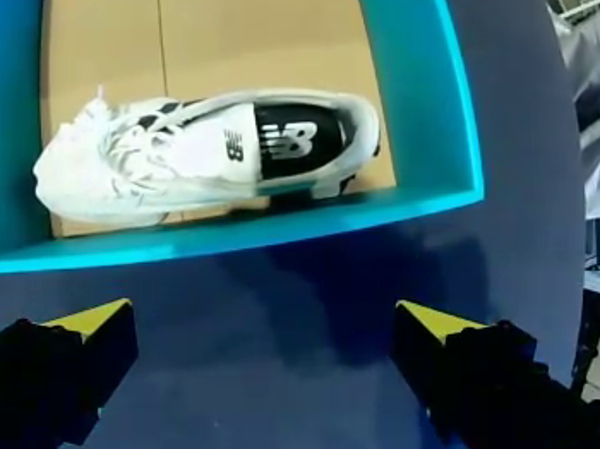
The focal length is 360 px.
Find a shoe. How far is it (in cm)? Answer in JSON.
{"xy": [132, 165], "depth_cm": 24.6}
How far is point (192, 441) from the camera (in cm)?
33.1
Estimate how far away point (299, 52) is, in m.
0.342
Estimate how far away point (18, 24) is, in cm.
28.2
